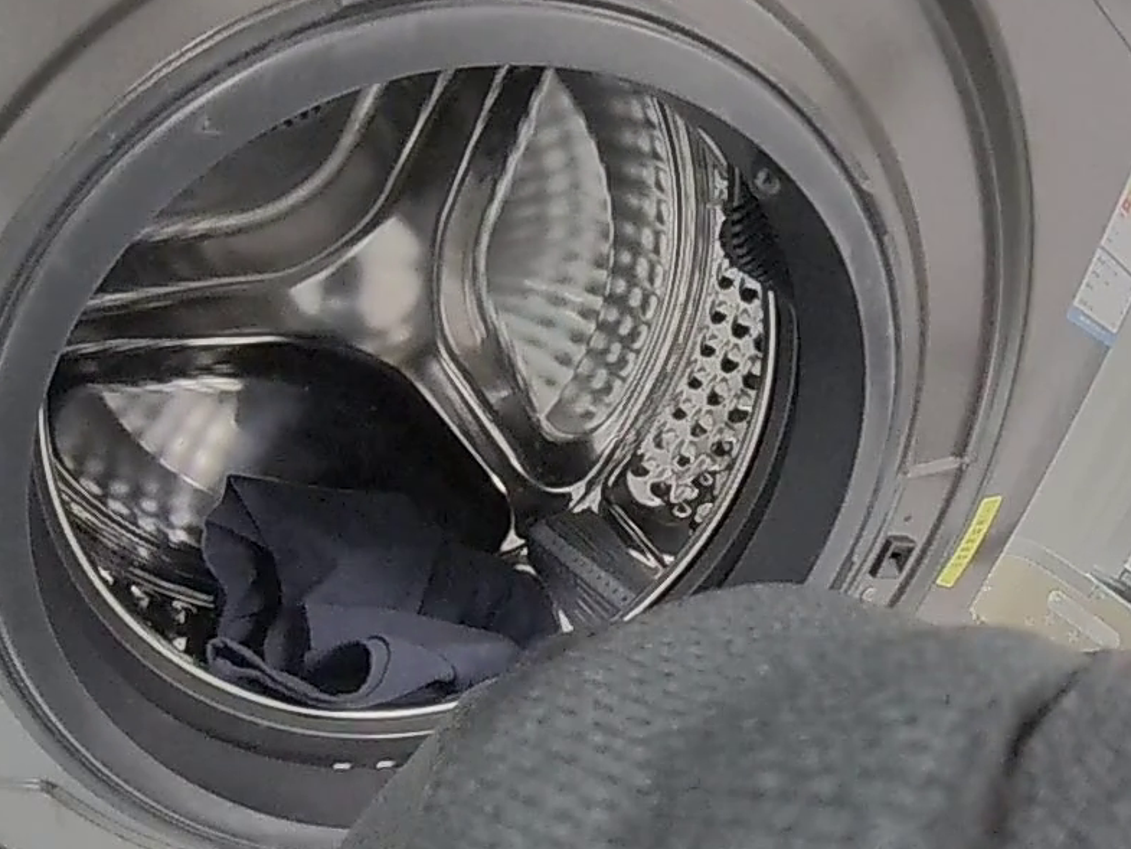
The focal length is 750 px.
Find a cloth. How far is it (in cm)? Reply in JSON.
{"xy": [352, 606], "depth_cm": 40.0}
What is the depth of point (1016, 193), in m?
0.262
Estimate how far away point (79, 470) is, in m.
0.405
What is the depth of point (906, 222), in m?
0.251
